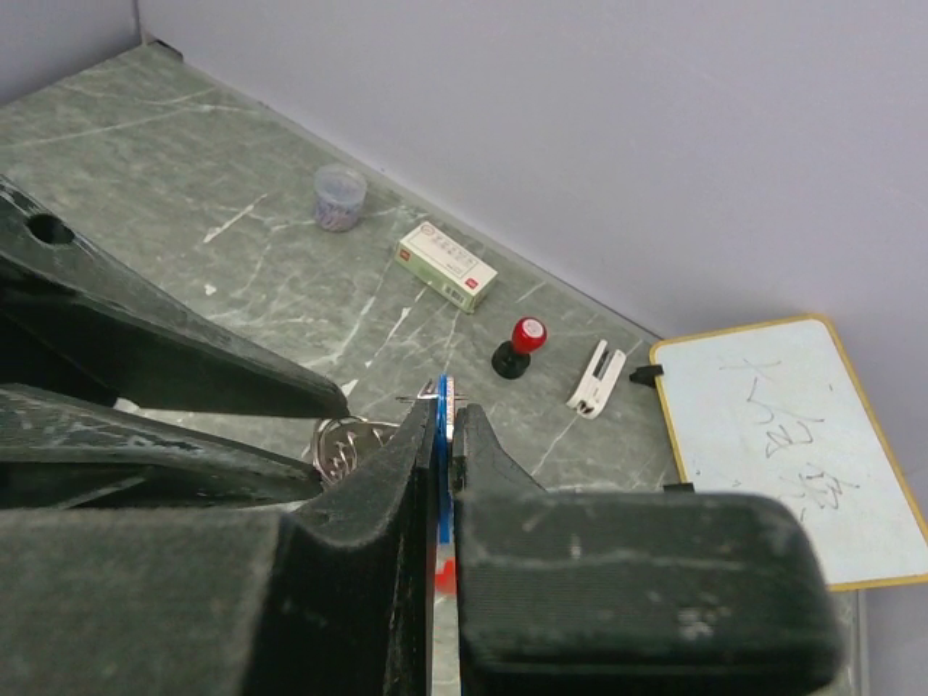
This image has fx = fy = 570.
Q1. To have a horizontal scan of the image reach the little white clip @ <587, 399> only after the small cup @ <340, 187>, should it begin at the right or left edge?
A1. left

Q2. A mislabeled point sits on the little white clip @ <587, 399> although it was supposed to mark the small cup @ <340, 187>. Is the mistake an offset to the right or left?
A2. right

